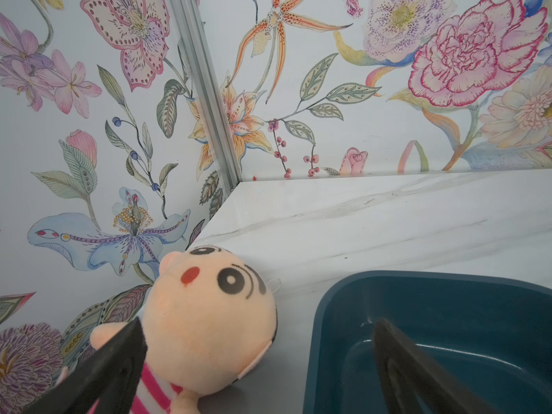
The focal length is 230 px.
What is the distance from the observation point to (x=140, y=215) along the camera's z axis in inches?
13.66

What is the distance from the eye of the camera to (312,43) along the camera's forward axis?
1.337 feet

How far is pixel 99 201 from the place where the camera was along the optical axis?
0.944ft

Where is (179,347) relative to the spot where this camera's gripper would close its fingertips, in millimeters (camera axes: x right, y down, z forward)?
(-57, 39, 58)

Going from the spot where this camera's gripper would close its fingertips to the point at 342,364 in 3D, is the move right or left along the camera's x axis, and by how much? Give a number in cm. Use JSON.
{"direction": "right", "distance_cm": 5.9}

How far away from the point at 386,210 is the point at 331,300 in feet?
0.74

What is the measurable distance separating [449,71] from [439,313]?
372 mm

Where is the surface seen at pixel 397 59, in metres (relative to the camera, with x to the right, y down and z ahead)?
(0.198, -0.228, 0.393)

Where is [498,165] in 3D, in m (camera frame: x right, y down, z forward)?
(0.379, -0.068, 0.429)

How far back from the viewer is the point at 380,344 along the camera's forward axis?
0.09 m

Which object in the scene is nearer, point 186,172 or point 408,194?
point 408,194

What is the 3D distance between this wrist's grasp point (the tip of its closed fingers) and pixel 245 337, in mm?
80

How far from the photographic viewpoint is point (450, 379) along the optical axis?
6.9cm

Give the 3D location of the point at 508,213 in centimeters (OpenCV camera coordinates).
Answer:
(28.6, 0.7, 31.1)

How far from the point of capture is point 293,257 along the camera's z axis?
30.8 centimetres

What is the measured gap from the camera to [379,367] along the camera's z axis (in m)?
0.10

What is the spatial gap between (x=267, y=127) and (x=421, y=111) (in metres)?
0.28

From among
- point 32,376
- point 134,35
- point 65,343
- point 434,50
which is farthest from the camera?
point 434,50

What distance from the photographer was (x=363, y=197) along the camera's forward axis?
39.5 cm

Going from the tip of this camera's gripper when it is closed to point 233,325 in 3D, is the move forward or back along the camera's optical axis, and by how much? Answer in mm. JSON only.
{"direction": "forward", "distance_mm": 68}

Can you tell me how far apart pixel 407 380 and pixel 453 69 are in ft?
1.52

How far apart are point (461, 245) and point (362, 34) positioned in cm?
33.1

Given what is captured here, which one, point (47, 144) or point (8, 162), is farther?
point (47, 144)

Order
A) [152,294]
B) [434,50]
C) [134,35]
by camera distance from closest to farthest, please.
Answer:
[152,294] < [134,35] < [434,50]

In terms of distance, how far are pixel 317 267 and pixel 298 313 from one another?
0.06 metres

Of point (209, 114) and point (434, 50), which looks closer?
point (434, 50)

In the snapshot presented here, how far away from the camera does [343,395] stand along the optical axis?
178mm
